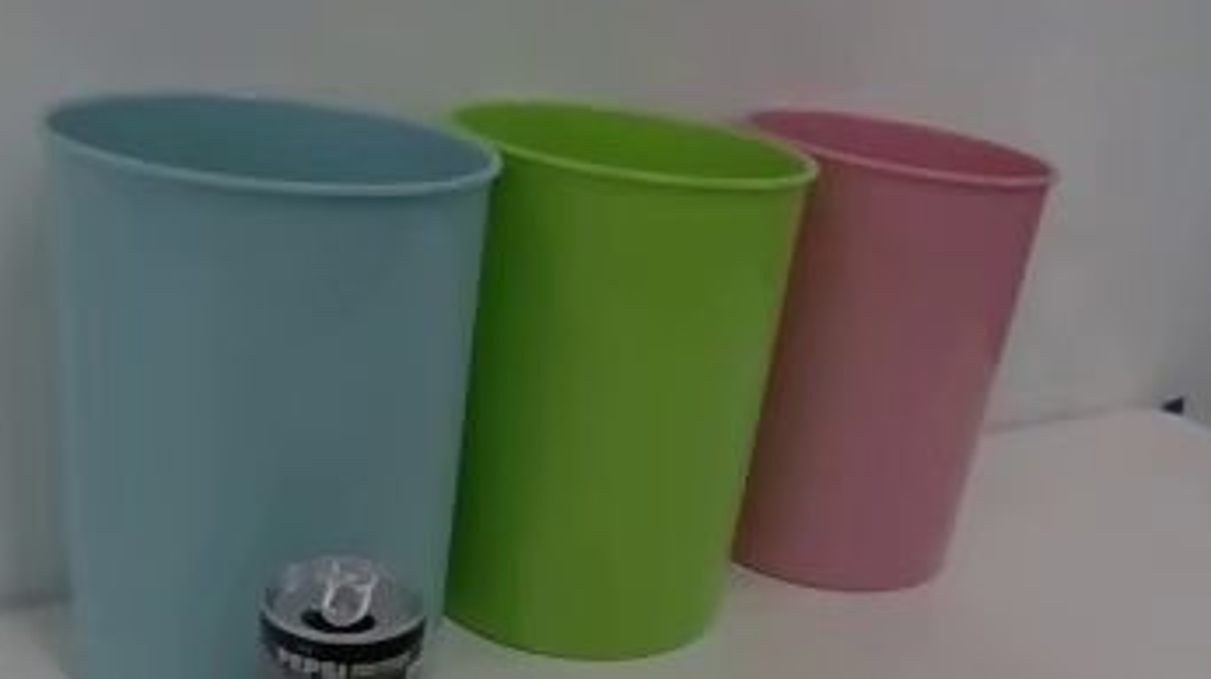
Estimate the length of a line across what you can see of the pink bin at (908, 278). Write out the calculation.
Physical size ≈ 26.6 cm
Opposite edges: (873, 589), (904, 125)
Size in pixels = sqrt((904 - 873)^2 + (589 - 125)^2) = 465 px
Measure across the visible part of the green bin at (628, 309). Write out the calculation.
Physical size ≈ 26.4 cm
Opposite edges: (627, 657), (635, 114)
Size in pixels = sqrt((635 - 627)^2 + (657 - 114)^2) = 543 px
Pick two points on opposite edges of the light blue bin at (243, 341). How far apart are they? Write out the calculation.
Physical size ≈ 14.4 cm
Opposite edges: (64, 421), (460, 421)
Size in pixels = 460 - 64 = 396 px
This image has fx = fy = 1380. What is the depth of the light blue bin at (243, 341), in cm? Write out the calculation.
Depth = focal length * physical size / size in pixels = 1380 * 14.4 / 396 = 50.2 cm
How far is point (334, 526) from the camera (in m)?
0.50
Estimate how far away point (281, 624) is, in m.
0.43
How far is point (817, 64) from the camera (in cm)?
75.2
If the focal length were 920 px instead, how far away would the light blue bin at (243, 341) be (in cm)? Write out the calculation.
Depth = focal length * physical size / size in pixels = 920 * 14.4 / 396 = 33.5 cm
